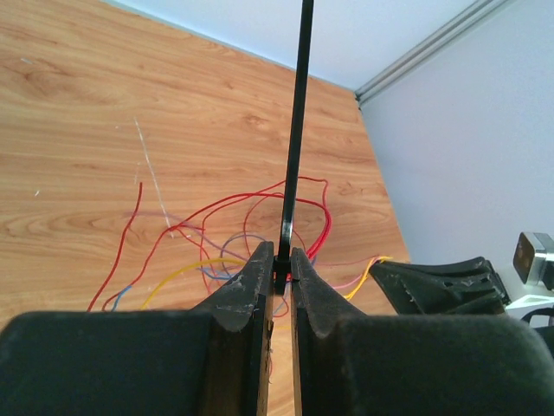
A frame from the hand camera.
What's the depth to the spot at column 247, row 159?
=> 21.5 inches
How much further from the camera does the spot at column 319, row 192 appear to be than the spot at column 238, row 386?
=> 22.6 inches
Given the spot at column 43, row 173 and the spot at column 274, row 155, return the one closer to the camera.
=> The spot at column 43, row 173
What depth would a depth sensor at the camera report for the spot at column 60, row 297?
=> 12.7 inches
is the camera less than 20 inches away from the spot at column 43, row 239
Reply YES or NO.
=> YES
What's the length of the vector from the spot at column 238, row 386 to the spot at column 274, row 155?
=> 21.5 inches
